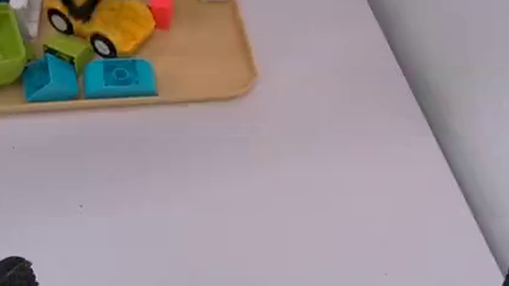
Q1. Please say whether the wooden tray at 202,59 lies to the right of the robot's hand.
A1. No.

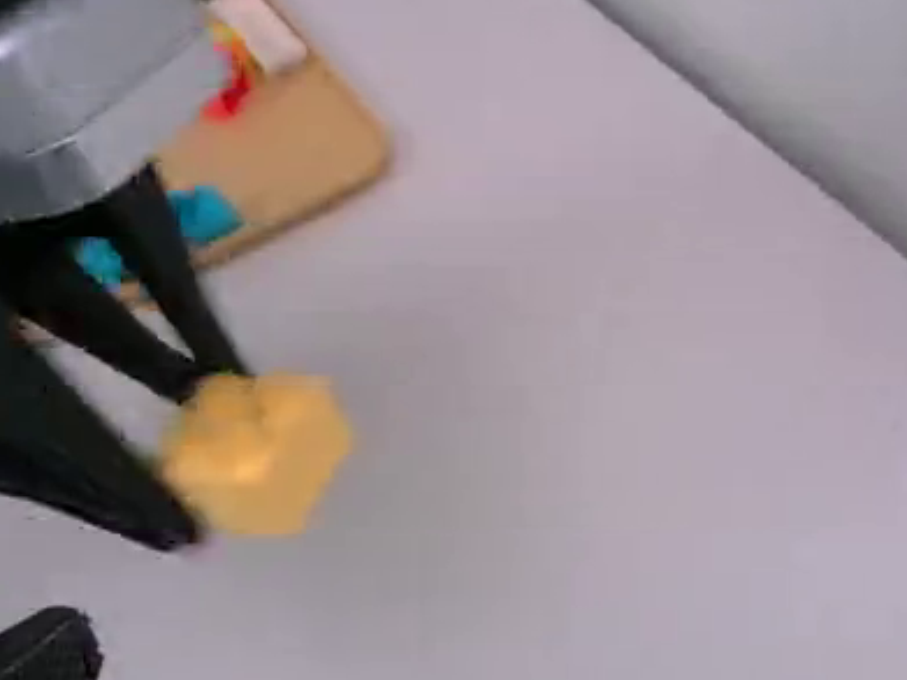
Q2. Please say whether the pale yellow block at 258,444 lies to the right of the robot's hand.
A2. No.

